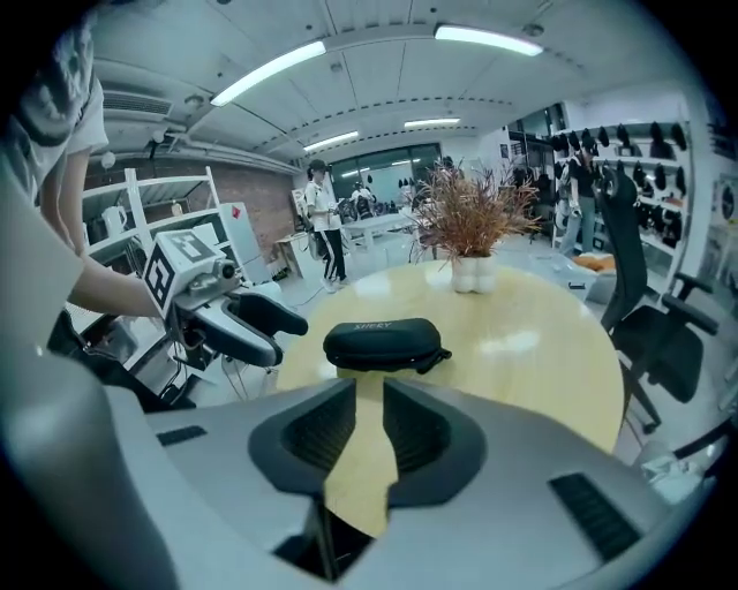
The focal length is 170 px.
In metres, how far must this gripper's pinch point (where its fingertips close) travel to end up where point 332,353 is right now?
0.139

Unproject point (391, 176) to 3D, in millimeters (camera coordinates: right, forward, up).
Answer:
(622, 4275, 3184)

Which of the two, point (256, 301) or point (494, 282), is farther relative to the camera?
point (494, 282)

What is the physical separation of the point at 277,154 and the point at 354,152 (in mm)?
2012

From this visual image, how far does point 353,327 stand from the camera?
237mm

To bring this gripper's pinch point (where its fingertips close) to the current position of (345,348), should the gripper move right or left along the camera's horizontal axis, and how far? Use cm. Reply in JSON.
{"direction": "left", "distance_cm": 2.5}

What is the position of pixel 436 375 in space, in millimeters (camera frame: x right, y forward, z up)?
(87, 204, -108)

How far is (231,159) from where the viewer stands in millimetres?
2108

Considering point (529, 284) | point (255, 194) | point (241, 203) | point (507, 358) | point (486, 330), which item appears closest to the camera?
point (507, 358)

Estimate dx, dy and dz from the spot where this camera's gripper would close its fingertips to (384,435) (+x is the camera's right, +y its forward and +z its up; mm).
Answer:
(24, 48, -100)

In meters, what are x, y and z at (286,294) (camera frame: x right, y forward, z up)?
(-1.318, 2.622, -0.043)

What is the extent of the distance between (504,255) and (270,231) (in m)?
4.515

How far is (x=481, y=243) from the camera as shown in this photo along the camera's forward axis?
27.0 centimetres

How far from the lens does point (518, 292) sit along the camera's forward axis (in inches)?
11.71

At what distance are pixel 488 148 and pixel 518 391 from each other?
5681 millimetres

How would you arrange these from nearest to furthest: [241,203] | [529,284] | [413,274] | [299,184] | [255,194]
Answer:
[529,284], [413,274], [241,203], [255,194], [299,184]

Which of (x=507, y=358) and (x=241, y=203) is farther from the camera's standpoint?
(x=241, y=203)

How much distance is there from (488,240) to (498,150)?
555.1 cm

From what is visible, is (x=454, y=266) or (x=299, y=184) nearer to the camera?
(x=454, y=266)

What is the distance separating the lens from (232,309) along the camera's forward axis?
191 millimetres

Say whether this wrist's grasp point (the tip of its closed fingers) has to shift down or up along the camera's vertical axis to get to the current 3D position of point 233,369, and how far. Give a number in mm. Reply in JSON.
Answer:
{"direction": "down", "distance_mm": 653}

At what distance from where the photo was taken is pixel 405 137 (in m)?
3.699

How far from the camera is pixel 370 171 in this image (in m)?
4.210

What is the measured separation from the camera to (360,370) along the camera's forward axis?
229 millimetres

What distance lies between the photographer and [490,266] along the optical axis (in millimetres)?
292

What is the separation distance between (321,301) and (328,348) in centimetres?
197.2

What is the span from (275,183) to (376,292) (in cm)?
490.6
